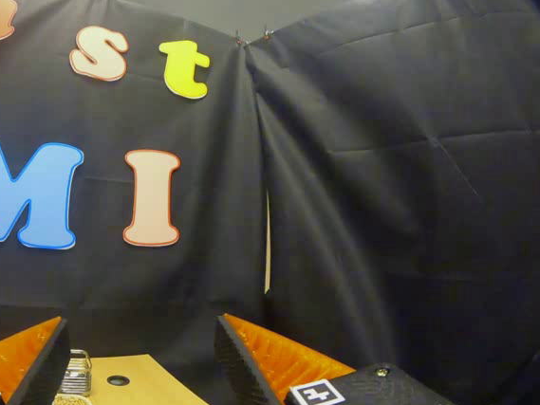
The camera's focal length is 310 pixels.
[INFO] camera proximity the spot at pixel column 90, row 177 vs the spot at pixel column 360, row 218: The spot at pixel column 90, row 177.
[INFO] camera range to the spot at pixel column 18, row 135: 52.5 cm.
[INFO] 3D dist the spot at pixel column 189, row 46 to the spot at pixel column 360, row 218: 89.0 cm.
